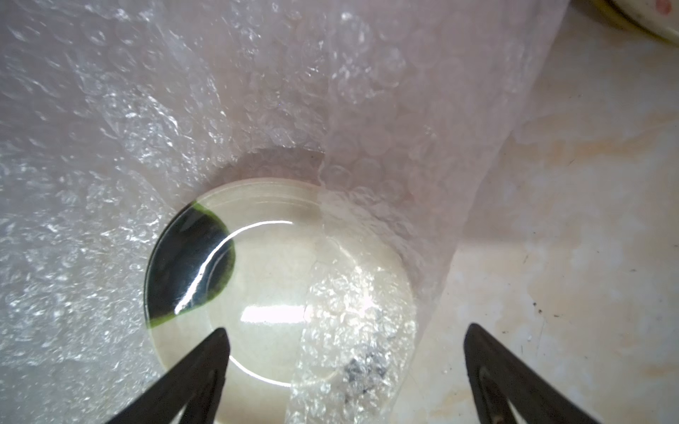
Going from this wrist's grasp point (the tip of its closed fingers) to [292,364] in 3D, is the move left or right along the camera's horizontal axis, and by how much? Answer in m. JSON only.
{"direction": "left", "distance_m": 0.032}

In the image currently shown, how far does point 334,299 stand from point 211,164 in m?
0.105

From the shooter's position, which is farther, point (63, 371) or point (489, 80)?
point (63, 371)

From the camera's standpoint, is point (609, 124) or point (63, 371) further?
point (63, 371)

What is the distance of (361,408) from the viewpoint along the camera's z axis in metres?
0.157

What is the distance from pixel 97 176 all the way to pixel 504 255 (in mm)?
243

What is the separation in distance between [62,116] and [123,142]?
0.037m

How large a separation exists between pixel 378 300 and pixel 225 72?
150mm

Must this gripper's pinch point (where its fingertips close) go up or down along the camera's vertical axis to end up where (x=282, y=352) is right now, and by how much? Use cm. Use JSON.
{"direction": "down", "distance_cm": 3.7}

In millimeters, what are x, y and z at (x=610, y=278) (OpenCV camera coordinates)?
(156, 38, 138)

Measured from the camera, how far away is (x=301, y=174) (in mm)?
136

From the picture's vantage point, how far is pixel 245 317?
15.3 centimetres

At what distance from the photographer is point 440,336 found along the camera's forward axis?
14.8 cm

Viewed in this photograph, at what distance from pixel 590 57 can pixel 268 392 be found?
0.261m

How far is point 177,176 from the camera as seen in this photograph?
0.454 feet

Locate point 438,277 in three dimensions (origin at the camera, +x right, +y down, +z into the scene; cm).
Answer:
(5.8, 3.9, 14.2)

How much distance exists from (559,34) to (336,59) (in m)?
0.113

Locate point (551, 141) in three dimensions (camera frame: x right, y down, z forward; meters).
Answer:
(0.113, -0.034, 0.128)

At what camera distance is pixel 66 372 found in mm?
164

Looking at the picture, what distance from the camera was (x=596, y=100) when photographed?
0.124 metres

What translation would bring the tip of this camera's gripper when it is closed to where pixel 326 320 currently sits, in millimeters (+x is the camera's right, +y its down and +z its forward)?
(-10, 15, 55)

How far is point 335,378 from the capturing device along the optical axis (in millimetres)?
155

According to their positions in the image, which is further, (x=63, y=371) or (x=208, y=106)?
(x=63, y=371)

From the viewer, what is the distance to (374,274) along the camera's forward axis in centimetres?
14.4

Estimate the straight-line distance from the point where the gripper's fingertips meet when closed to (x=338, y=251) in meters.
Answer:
0.054
